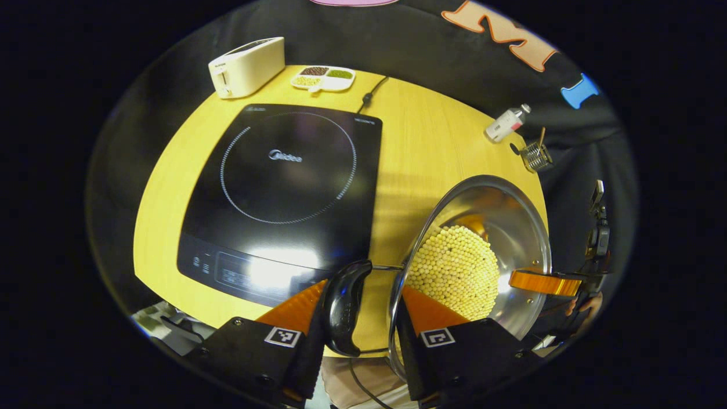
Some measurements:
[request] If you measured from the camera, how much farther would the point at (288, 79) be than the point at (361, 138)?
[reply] 8.5 centimetres
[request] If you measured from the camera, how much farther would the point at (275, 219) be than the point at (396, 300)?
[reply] 10.2 centimetres
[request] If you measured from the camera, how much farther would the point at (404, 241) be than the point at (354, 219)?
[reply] 4.6 centimetres
